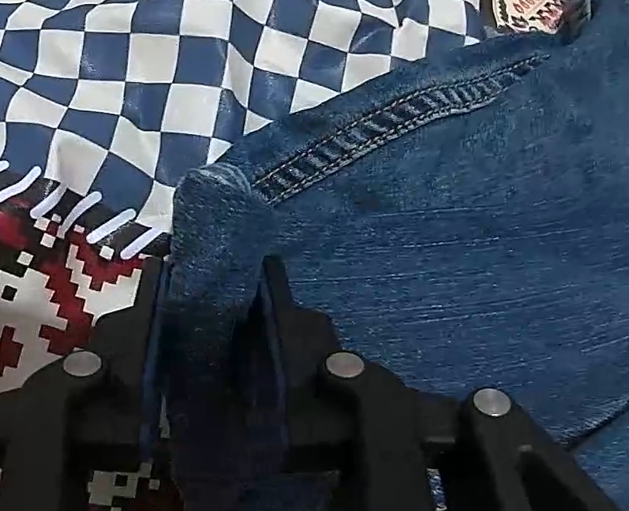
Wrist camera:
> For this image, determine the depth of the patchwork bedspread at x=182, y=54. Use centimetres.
~12.6 cm
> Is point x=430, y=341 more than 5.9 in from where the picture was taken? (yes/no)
no
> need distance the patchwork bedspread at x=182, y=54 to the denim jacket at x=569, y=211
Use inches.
~4.9 in
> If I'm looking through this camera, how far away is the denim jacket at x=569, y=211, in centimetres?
~13.4 cm
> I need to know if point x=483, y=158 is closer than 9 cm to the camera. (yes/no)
no
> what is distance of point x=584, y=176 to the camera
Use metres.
~0.136 m
